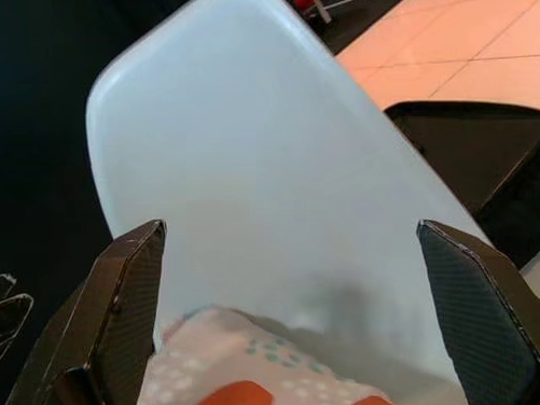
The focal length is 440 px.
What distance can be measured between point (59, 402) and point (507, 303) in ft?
0.250

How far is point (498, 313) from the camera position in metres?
0.081

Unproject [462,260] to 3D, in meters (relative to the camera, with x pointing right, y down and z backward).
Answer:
(0.040, 0.012, -0.092)

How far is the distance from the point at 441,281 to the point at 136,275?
70 millimetres

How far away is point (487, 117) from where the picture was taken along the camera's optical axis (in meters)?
0.894

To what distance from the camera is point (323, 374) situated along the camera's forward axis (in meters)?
0.336

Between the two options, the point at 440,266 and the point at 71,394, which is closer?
the point at 71,394

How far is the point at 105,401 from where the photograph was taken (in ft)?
0.240

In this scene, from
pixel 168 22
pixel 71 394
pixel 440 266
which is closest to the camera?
pixel 71 394

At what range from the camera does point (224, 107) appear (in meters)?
0.385

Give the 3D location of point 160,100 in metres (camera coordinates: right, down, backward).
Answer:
(-0.106, -0.098, -0.410)

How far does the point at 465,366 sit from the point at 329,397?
23.0cm

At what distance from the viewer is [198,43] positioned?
37.6 centimetres

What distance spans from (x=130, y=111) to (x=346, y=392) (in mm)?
315

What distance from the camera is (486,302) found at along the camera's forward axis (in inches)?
3.32

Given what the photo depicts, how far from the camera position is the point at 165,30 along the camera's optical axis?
38.5 centimetres

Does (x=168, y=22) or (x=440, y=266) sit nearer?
(x=440, y=266)
